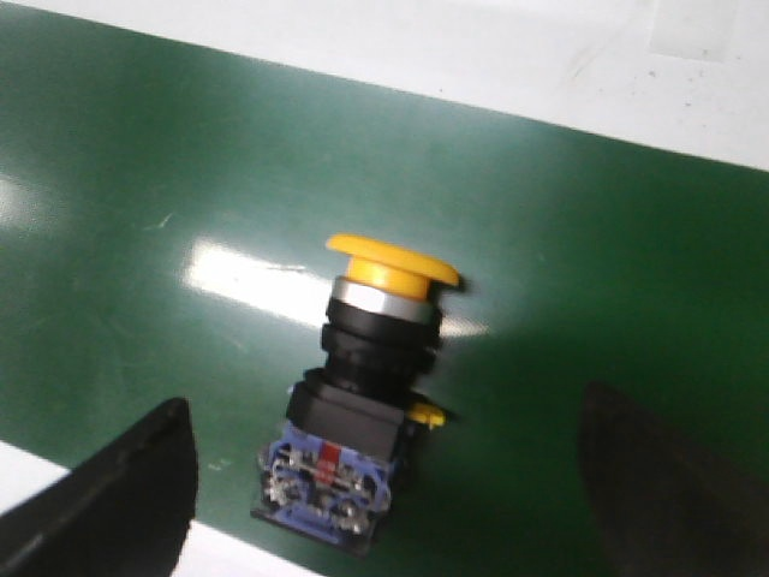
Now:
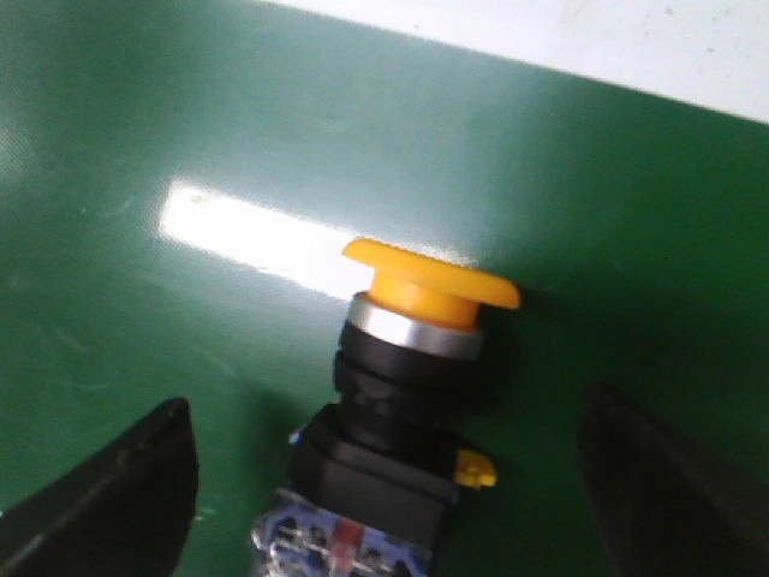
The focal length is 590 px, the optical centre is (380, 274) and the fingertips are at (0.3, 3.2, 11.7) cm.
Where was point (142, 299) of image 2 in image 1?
[176, 295]
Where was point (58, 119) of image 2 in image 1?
[114, 155]
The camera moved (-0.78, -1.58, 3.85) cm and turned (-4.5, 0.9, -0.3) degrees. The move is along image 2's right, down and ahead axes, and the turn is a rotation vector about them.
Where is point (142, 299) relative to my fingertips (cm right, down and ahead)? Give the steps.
Match in image 1: (176, 295)
Lens distortion: small
Without the rotation = (176, 295) rotated by (4.5, -0.9, 0.3) degrees = (166, 248)
Disparity in y = 248 - 299 = -51 px
Pixels from centre = 248 - 274 = -26 px
Depth = (focal length * move down - pixels from centre * move ahead) / disparity = (590 * (-1.58) - (-26) * 3.85) / (-51) = (-932.2 - (-100.1)) / (-51) = -832.1 / (-51) = 16.3 cm
Right of the camera = (x - centre x) * depth / focal length = (142 - 380) * 16.3 / 590 = -6.6 cm
Down from the camera = (y - centre y) * depth / focal length = (299 - 274) * 16.3 / 590 = 0.7 cm
From the fingertips = (right, down, depth) - fingertips = (-6.6, 0.7, 16.3) - (0.3, 3.2, 11.7) = (-6.9, -2.5, 4.6) cm
Is that point where the fingertips would close? no
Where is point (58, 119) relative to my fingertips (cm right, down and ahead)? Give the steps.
Match in image 1: (114, 155)
Lens distortion: small
Without the rotation = (114, 155) rotated by (4.5, -0.9, 0.3) degrees = (98, 103)
Disparity in x = 98 - 58 = 40 px
Pixels from centre = 98 - 380 = -282 px
Depth = (focal length * move right - pixels from centre * move ahead) / disparity = (590 * (-0.78) - (-282) * 3.85) / 40 = (-460.2 - (-1085.7)) / 40 = 625.5 / 40 = 15.6 cm
Right of the camera = (x - centre x) * depth / focal length = (58 - 380) * 15.6 / 590 = -8.5 cm
Down from the camera = (y - centre y) * depth / focal length = (119 - 274) * 15.6 / 590 = -4.1 cm
From the fingertips = (right, down, depth) - fingertips = (-8.5, -4.1, 15.6) - (0.3, 3.2, 11.7) = (-8.8, -7.3, 3.9) cm
Is that point where the fingertips would close? no
